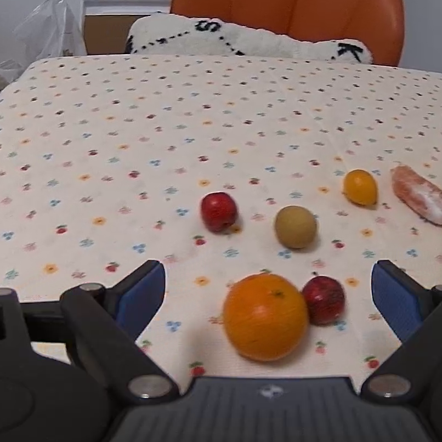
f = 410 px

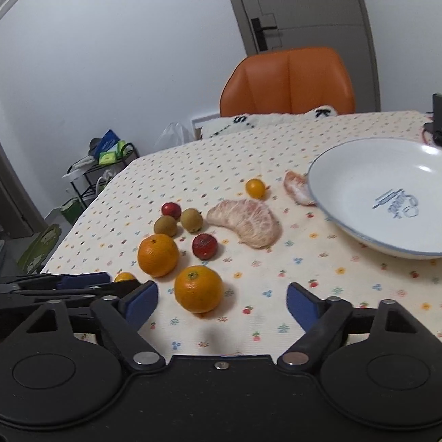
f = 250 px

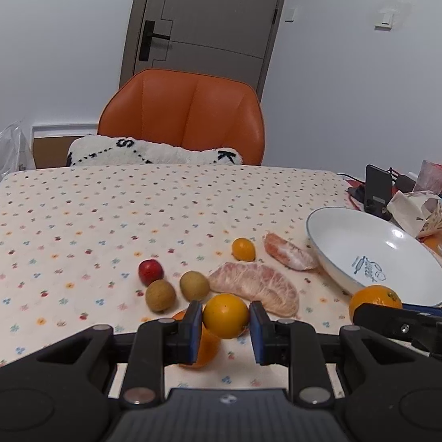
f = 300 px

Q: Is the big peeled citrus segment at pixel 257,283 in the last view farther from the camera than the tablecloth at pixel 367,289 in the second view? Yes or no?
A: Yes.
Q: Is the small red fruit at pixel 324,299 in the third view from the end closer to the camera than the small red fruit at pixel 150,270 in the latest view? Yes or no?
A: Yes.
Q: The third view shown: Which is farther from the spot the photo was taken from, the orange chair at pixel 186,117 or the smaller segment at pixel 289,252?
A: The orange chair.
